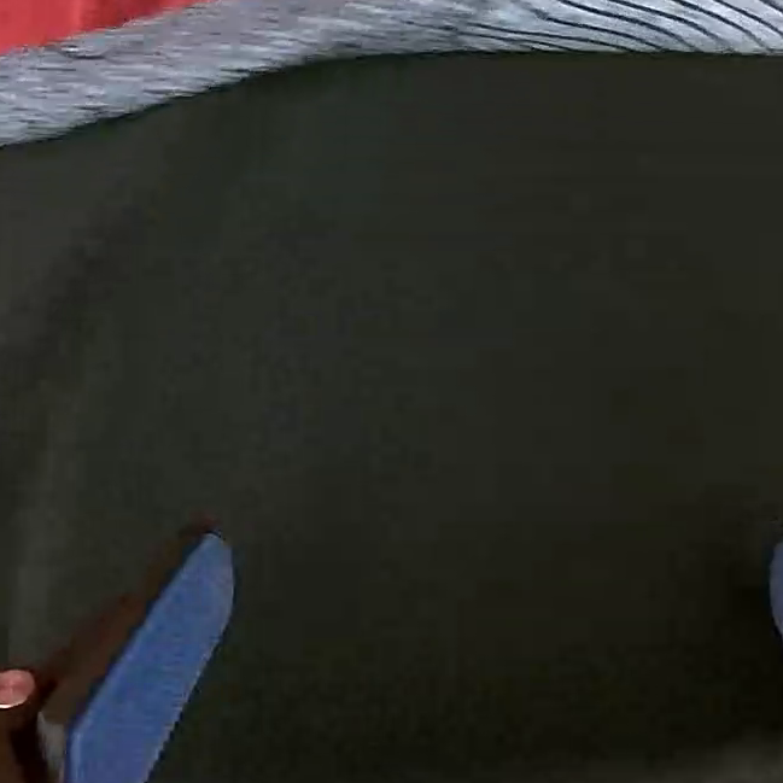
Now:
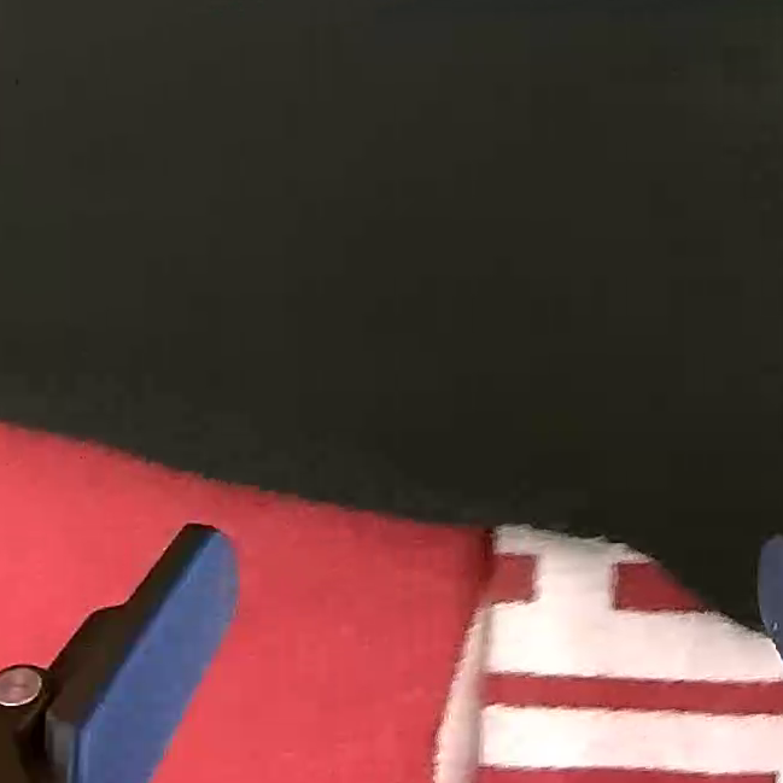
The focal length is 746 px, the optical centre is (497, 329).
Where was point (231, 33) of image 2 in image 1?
out of view
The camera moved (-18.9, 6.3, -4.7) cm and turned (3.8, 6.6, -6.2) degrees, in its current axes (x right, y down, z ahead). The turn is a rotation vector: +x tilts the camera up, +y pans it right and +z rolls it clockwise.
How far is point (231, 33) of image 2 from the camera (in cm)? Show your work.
In image 1: out of view, so can't triangulate
Depth: about 20.1 cm
